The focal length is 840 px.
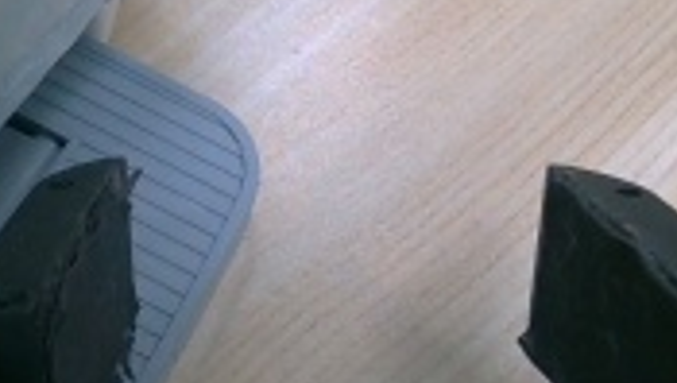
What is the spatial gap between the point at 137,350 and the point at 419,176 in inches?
1.99

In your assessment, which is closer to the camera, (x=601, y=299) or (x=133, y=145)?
(x=601, y=299)

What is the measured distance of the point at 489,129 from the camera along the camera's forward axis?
0.452 ft

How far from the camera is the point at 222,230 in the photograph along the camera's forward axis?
4.82 inches

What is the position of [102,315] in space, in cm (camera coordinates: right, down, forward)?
(-2.4, 1.3, 8.5)

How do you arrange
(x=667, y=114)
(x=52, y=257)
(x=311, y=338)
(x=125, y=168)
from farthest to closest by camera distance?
(x=667, y=114) > (x=311, y=338) > (x=125, y=168) > (x=52, y=257)

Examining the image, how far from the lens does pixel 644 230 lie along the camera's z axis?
0.09 m

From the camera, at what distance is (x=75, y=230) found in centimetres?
8.0

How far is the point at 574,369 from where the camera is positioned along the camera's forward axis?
0.315 ft

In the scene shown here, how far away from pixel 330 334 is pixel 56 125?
0.05 metres

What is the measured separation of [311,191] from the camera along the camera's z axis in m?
0.13

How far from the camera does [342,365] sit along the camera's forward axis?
4.60 inches

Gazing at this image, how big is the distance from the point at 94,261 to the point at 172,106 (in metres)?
0.05

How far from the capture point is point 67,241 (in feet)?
0.26

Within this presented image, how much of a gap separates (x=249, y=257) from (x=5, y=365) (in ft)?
0.19

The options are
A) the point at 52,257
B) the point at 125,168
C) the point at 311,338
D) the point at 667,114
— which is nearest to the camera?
the point at 52,257

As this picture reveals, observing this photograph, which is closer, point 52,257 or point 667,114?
point 52,257

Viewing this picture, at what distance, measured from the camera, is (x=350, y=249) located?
0.411 ft

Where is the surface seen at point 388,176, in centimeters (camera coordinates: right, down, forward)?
(0.7, -0.2, 13.2)

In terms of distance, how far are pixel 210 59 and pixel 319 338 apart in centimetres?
5.2

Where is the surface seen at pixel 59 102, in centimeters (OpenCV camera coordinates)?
(-4.4, -1.4, 13.0)

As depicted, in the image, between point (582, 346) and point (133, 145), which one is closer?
point (582, 346)

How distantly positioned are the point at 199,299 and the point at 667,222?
0.06m
